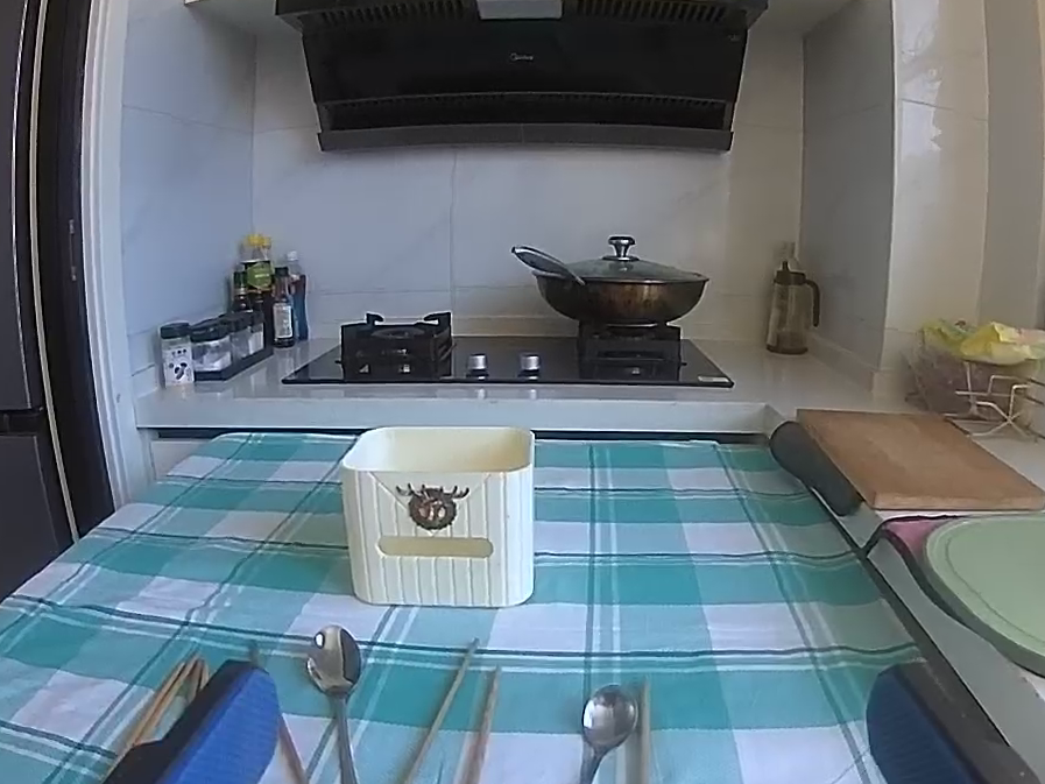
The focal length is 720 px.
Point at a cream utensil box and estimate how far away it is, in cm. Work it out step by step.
Position in the image: (436, 501)
Edge pixels: (345, 517), (532, 517)
Span in pixels = 532 - 345 = 187 px
Actual span: about 15.8 cm
Distance from the camera = focal length * actual span / span in pixels = 720 * 15.8 / 187 = 60.8 cm
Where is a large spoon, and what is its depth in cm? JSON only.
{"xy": [611, 717], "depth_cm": 44.7}
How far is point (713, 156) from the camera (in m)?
1.487
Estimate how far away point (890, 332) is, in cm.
111.3
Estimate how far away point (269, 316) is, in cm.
144.5
